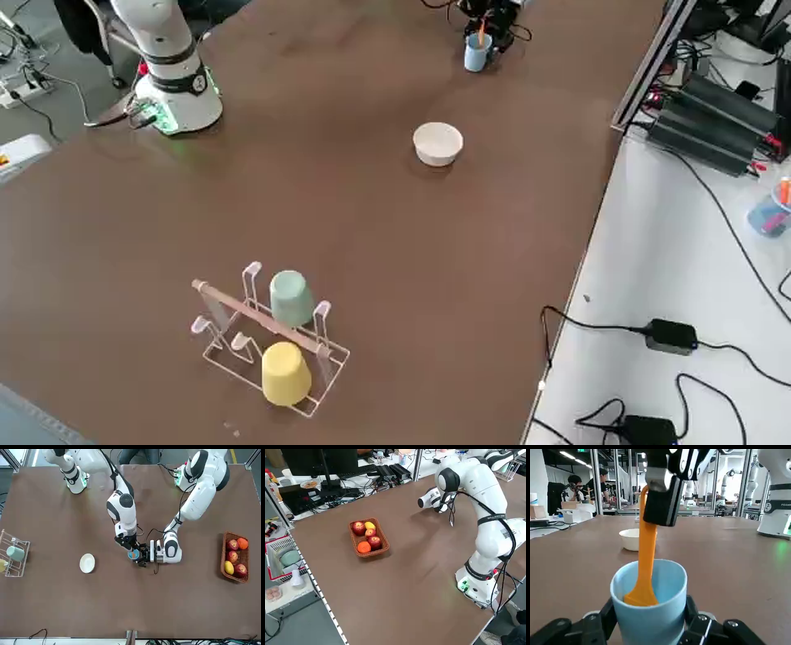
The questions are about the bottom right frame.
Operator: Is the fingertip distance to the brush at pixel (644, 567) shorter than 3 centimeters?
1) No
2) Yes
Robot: 1
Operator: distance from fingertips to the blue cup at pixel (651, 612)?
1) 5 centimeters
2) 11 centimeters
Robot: 1
